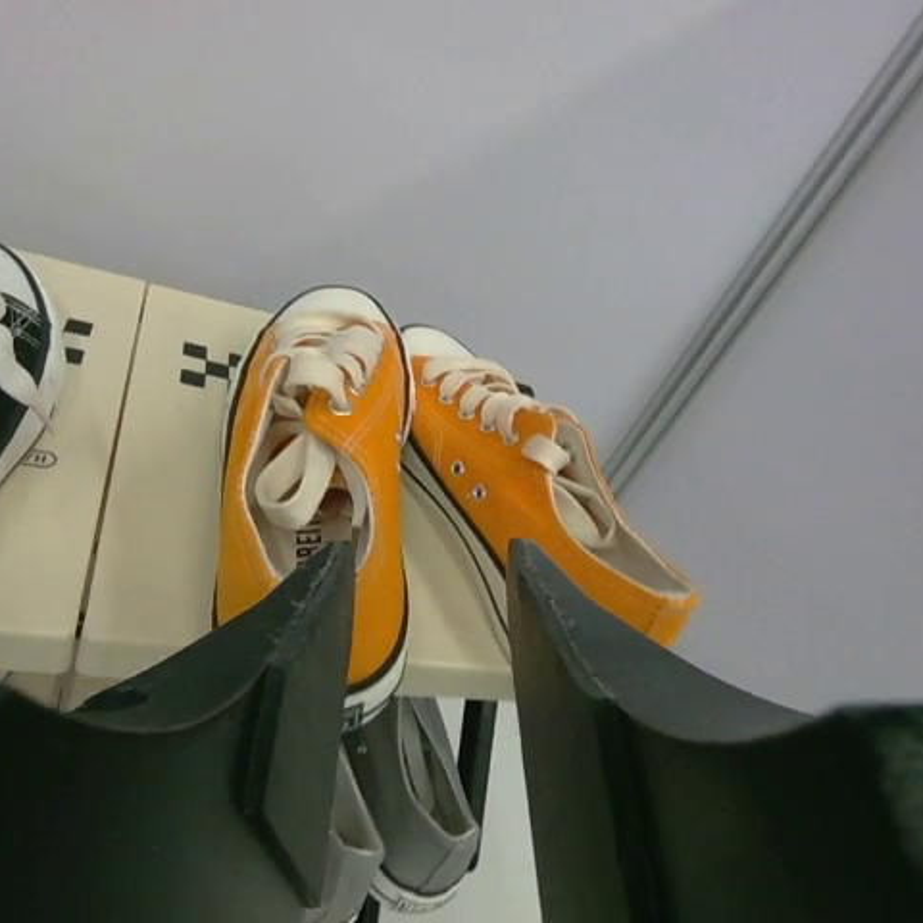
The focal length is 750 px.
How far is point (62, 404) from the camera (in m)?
0.33
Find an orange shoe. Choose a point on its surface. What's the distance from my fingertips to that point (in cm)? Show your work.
Where the fingertips would meet: pixel (427, 559), depth ≈ 14.9 cm
Orange shoe: pixel (322, 402), depth ≈ 27.6 cm
Forward = object depth - fingertip depth = 27.6 - 14.9 = 12.7 cm
Right of the fingertips ≈ -3.8 cm
Down from the fingertips ≈ -4.1 cm
Straight-line distance = √(forward² + right² + down²) = √(12.7² + (-3.8)² + (-4.1)²) = 13.9 cm
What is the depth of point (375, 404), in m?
0.30
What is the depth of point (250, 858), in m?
0.07
